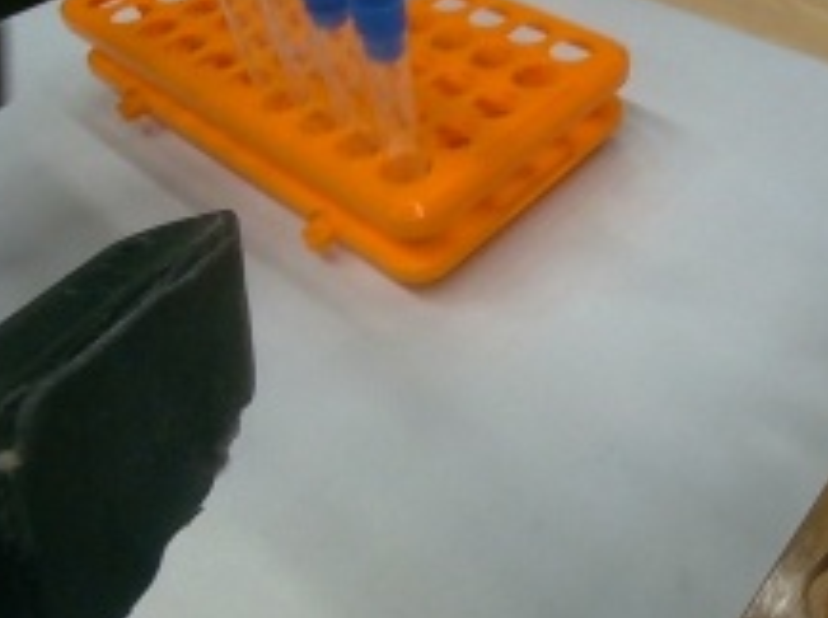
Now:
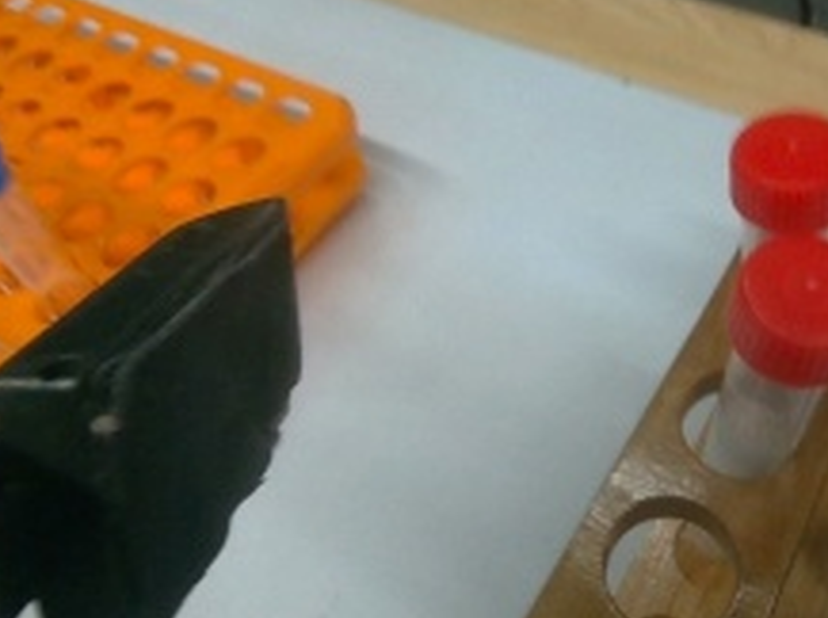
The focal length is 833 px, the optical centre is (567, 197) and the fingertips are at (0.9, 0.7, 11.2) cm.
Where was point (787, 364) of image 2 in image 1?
out of view
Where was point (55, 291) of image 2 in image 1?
[397, 160]
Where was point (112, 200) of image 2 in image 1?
[427, 102]
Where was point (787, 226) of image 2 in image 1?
out of view
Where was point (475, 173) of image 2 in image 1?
[714, 130]
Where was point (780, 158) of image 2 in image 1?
out of view
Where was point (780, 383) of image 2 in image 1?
out of view
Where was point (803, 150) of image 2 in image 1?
out of view
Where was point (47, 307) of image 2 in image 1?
[396, 171]
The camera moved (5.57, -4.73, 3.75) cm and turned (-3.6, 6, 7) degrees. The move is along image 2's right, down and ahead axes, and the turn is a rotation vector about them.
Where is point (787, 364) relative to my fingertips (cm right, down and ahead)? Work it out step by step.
Same point in image 1: out of view, so can't triangulate
Depth by eye: about 11.8 cm
Right of the camera = (x - centre x) * depth / focal length = (787 - 567) * 11.8 / 833 = 3.1 cm
Down from the camera = (y - centre y) * depth / focal length = (364 - 197) * 11.8 / 833 = 2.4 cm
From the fingertips = (right, down, depth) - fingertips = (3.1, 2.4, 11.8) - (0.9, 0.7, 11.2) = (2.2, 1.7, 0.6) cm
Would the fingertips close on that exact spot? maybe
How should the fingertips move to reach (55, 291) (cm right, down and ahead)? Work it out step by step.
Same point in image 1: (397, 160)
Lens distortion: small
Without the rotation = (397, 160) rotated by (3.6, -6, -7) degrees = (296, 133)
Parallax in x = 296 - 55 = 241 px
Pixels from centre = 296 - 567 = -271 px
Depth = (focal length * move right - pixels from centre * move ahead) / parallax = (833 * 5.57 - (-271) * 3.75) / 241 = (4639.81 - (-1016.25)) / 241 = 5656.06 / 241 = 23.5 cm
Right of the camera: about -14.6 cm
Down from the camera: about 2.7 cm
From the fingertips = (right, down, depth) - fingertips = (-14.6, 2.7, 23.5) - (0.9, 0.7, 11.2) = (-15.5, 2.0, 12.3) cm
Would the fingertips close on that exact spot? no
